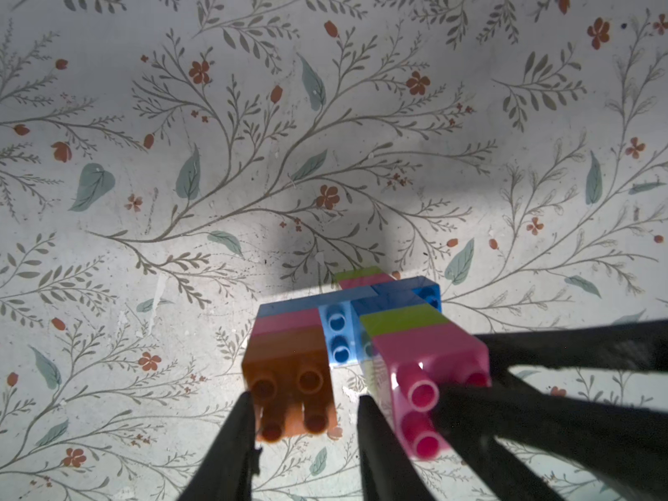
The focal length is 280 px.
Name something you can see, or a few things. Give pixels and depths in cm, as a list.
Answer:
- orange end brick (291,360): 9.9 cm

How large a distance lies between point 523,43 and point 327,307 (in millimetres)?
211

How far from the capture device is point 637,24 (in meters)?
0.207

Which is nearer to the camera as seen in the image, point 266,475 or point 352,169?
point 352,169

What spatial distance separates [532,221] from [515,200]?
0.068 feet

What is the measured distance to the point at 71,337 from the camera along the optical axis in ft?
0.580

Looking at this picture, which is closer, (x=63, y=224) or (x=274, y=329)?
(x=274, y=329)

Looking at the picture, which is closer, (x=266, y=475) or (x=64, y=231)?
(x=64, y=231)

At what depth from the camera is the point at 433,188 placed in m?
0.202

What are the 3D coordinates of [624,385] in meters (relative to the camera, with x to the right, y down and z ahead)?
(0.238, 0.104, 0.249)

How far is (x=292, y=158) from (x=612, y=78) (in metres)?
0.229

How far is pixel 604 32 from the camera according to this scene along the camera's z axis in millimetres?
205

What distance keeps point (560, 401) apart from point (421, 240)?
0.466 feet

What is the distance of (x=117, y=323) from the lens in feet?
0.592

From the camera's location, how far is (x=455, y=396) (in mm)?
83

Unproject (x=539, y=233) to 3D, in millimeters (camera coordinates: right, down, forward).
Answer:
(150, -12, 219)

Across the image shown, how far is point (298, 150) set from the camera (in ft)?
0.603

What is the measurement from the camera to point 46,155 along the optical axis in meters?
0.160
